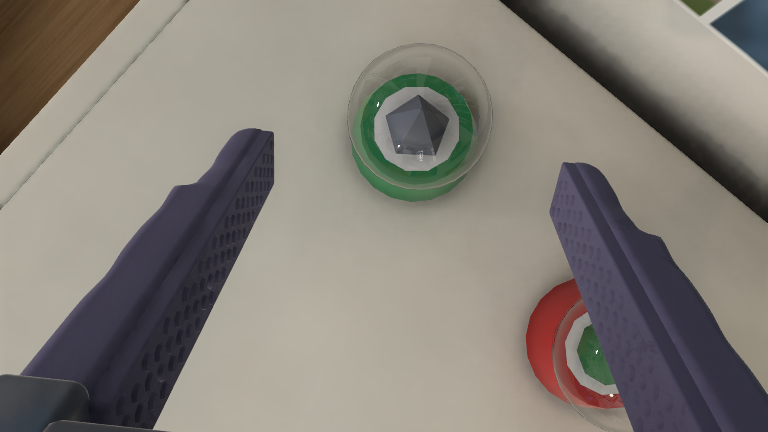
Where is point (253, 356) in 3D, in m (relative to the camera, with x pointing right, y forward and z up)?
(-0.054, 0.241, -0.058)

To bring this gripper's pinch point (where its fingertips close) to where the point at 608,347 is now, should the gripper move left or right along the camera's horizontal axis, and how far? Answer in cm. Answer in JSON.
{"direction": "right", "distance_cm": 3.7}

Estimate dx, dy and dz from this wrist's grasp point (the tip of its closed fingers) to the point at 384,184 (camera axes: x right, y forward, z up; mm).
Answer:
(-9, 68, 0)

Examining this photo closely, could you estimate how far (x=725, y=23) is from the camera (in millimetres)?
189

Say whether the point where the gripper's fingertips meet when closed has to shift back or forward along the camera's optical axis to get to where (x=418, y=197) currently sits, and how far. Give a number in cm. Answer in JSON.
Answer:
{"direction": "forward", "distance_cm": 7.3}

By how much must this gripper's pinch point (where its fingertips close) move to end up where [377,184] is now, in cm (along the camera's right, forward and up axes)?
(-1.2, 7.2, 0.0)

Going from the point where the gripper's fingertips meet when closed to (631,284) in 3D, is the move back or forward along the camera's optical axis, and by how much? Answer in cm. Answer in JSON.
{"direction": "back", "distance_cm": 5.5}

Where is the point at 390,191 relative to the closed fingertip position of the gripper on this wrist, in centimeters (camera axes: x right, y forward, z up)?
(-0.6, 7.1, -0.2)

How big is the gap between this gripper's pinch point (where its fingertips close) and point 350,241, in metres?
0.083

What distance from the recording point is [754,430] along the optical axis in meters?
0.082

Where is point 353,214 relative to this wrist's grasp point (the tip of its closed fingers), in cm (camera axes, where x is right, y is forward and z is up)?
(-2.2, 7.7, -1.2)

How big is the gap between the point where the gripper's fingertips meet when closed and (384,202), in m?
0.078

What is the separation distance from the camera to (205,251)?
11.2 centimetres

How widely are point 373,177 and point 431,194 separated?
0.025 meters

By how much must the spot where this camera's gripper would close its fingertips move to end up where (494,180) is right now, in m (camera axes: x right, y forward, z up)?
(0.038, 0.078, 0.002)

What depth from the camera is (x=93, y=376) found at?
8.0 centimetres

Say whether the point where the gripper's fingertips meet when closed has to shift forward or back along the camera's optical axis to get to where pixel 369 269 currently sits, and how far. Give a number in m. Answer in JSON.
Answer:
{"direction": "forward", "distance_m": 0.076}

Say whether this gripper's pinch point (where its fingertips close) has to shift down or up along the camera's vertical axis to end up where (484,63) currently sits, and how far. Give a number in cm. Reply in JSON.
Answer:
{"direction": "up", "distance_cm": 5.3}
